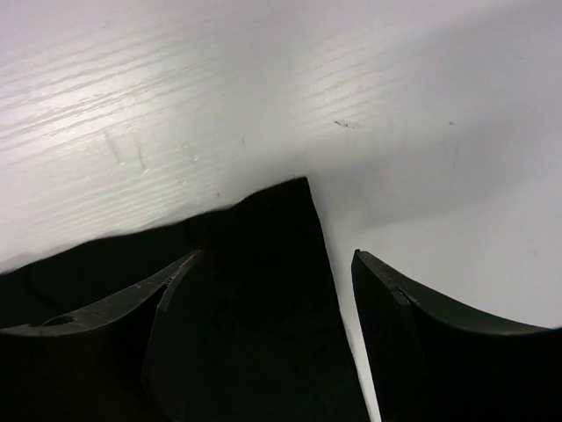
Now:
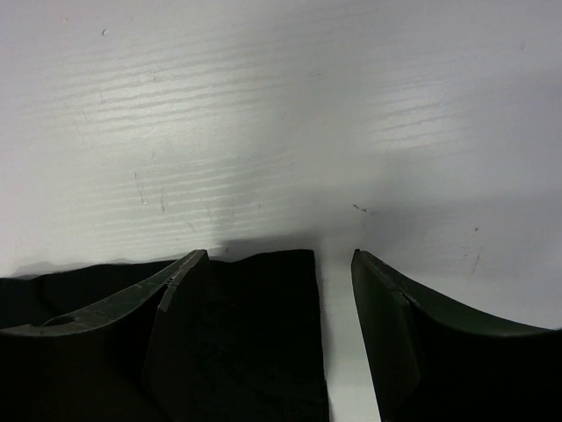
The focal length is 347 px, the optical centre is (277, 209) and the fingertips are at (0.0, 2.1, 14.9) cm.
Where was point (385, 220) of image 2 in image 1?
[369, 131]
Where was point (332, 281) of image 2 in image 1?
[329, 203]
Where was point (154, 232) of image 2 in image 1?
[138, 193]
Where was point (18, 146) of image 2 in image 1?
out of view
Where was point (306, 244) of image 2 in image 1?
[298, 171]
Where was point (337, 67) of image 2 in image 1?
out of view
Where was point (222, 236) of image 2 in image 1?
[211, 181]
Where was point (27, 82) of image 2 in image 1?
out of view
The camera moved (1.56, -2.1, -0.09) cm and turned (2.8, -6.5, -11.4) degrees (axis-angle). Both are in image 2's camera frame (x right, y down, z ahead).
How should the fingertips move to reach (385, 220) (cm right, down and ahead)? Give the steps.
Same point in image 1: (369, 131)
Lens distortion: small
Corrected for the turn = (369, 131) rotated by (-2.8, 6.5, 11.4) degrees = (424, 170)
Shift in y = 170 - 220 = -50 px
Pixels from centre = 170 - 209 = -39 px
Depth = (focal length · move down - pixels from centre · move ahead) / shift = (347 · (-2.1) - (-39) · (-0.09)) / (-50) = (-728.7 - 3.51) / (-50) = -732.21 / (-50) = 14.6 cm
Right of the camera = (x - centre x) · depth / focal length = (385 - 277) · 14.6 / 347 = 4.5 cm
Down from the camera = (y - centre y) · depth / focal length = (220 - 209) · 14.6 / 347 = 0.5 cm
From the fingertips = (right, down, depth) - fingertips = (4.5, 0.5, 14.6) - (0.0, 2.1, 14.9) = (4.5, -1.6, -0.3) cm
If I closed now, would that point be between the fingertips? maybe
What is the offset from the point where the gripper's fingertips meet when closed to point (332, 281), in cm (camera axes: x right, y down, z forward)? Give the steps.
Same point in image 1: (329, 203)
Lens distortion: small
Corrected for the turn = (329, 203) rotated by (-2.8, 6.5, 11.4) degrees = (368, 235)
Shift in y = 235 - 281 = -46 px
Pixels from centre = 235 - 209 = 26 px
Depth = (focal length · move down - pixels from centre · move ahead) / shift = (347 · (-2.1) - 26 · (-0.09)) / (-46) = (-728.7 - (-2.34)) / (-46) = -726.36 / (-46) = 15.8 cm
Right of the camera = (x - centre x) · depth / focal length = (332 - 277) · 15.8 / 347 = 2.5 cm
Down from the camera = (y - centre y) · depth / focal length = (281 - 209) · 15.8 / 347 = 3.3 cm
From the fingertips = (right, down, depth) - fingertips = (2.5, 3.3, 15.8) - (0.0, 2.1, 14.9) = (2.5, 1.2, 0.9) cm
If I closed now, would that point be between the fingertips? maybe
